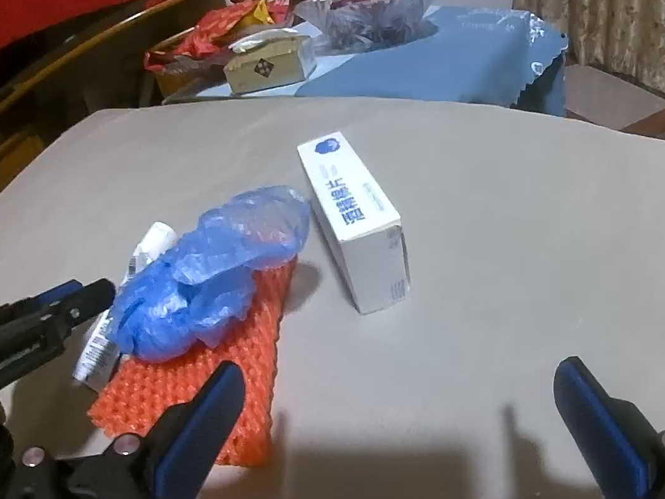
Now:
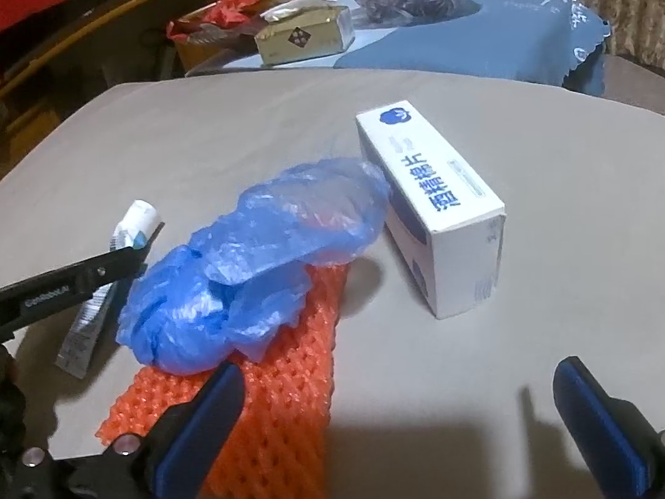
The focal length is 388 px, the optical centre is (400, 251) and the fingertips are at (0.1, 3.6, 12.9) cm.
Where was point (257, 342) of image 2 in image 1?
[211, 330]
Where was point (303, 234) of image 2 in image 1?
[247, 246]
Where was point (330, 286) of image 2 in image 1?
[274, 289]
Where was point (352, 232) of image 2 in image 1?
[285, 244]
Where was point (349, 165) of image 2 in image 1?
[282, 192]
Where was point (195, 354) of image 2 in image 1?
[165, 343]
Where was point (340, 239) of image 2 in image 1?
[275, 249]
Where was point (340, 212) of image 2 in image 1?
[276, 229]
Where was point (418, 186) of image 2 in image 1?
[335, 205]
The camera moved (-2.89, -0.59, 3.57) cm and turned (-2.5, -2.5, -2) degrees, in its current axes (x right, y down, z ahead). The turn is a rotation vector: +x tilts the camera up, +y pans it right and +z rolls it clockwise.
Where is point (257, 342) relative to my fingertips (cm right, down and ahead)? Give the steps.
Same point in image 1: (211, 330)
Lens distortion: too large to triangulate
Depth ≈ 13.0 cm
Right of the camera ≈ -5.1 cm
Down from the camera ≈ 3.3 cm
From the fingertips = (right, down, depth) - fingertips = (-5.1, 3.3, 13.0) - (0.1, 3.6, 12.9) = (-5.2, -0.3, 0.1) cm
Would closing now pinch that exact spot? no
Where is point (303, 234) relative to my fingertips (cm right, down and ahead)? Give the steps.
Same point in image 1: (247, 246)
Lens distortion: too large to triangulate
Depth ≈ 13.6 cm
Right of the camera = (x - centre x) · depth / focal length = (303 - 400) · 13.6 / 388 = -3.4 cm
Down from the camera = (y - centre y) · depth / focal length = (234 - 251) · 13.6 / 388 = -0.6 cm
From the fingertips = (right, down, depth) - fingertips = (-3.4, -0.6, 13.6) - (0.1, 3.6, 12.9) = (-3.5, -4.2, 0.7) cm
Would closing now pinch that exact spot? no
